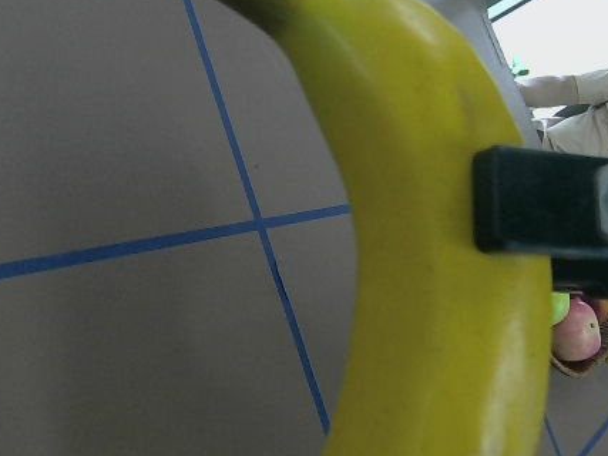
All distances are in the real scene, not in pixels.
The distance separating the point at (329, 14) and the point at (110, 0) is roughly 48.3cm.
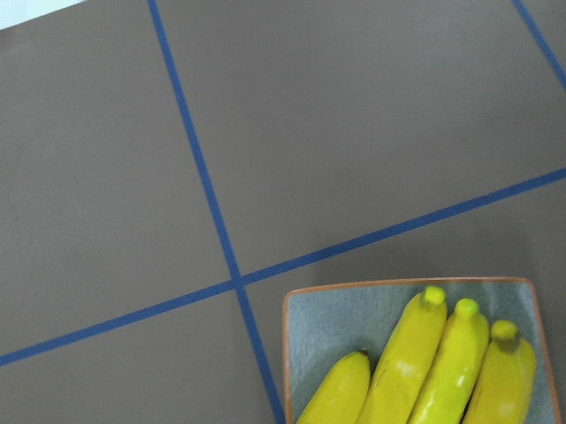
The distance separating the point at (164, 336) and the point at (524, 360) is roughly 32.3cm.
